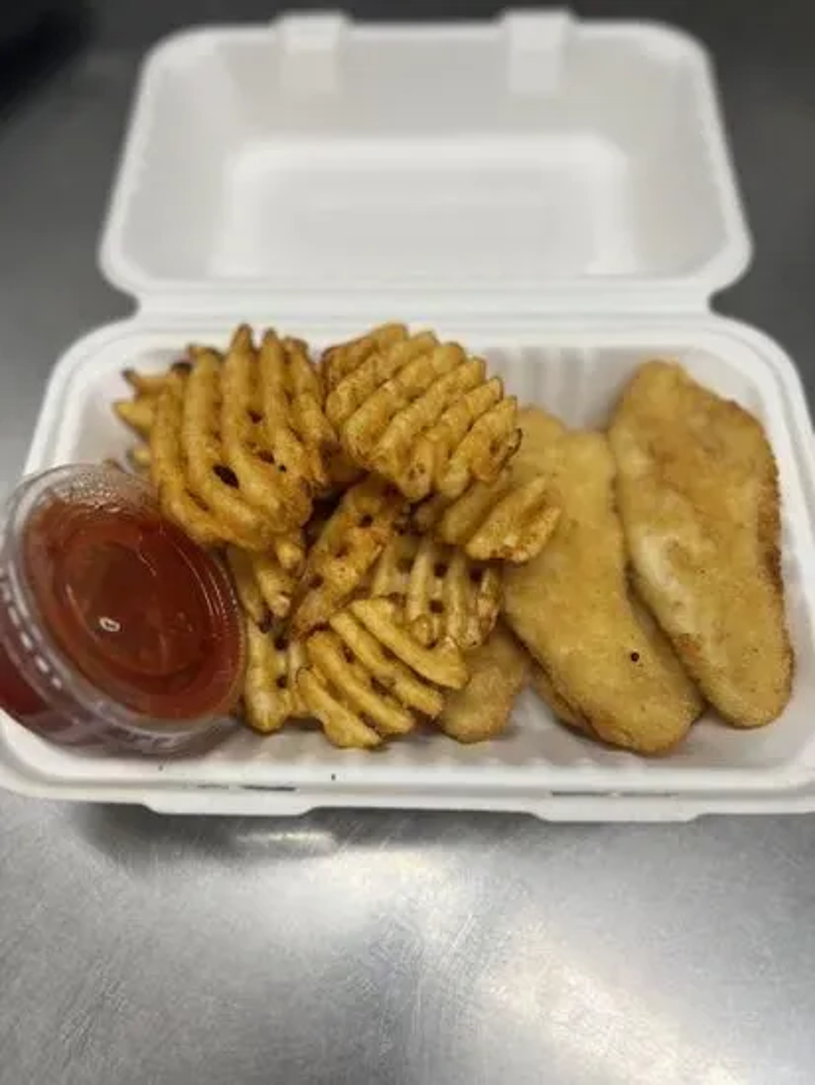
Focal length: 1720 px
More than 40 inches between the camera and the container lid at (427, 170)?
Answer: no
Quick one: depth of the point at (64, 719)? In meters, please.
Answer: roughly 0.439 meters
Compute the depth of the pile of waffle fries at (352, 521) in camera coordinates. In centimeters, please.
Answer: roughly 48.2 centimeters
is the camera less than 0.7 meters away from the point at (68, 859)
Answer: yes
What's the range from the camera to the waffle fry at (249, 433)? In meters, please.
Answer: roughly 0.482 meters
